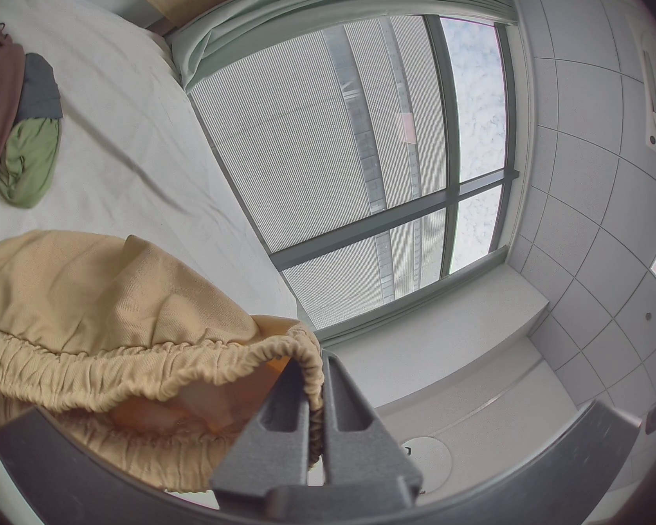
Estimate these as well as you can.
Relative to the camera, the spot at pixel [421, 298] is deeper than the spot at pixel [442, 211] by 0.4 m.
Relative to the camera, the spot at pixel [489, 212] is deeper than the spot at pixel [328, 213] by 0.4 m.
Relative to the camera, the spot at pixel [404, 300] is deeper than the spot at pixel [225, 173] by 1.0 m.
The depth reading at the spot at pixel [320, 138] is 1.1 m.
